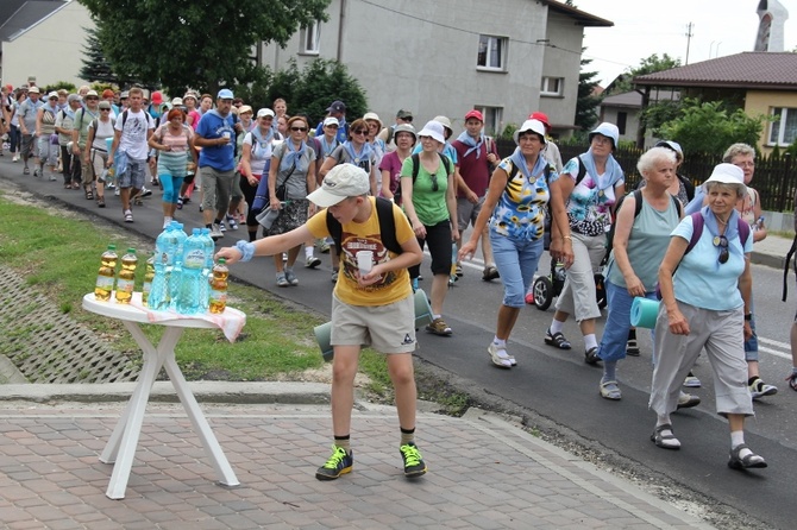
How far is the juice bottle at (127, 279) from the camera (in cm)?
565.6
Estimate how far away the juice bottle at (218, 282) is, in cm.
563.3
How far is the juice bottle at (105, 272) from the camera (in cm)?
569.9
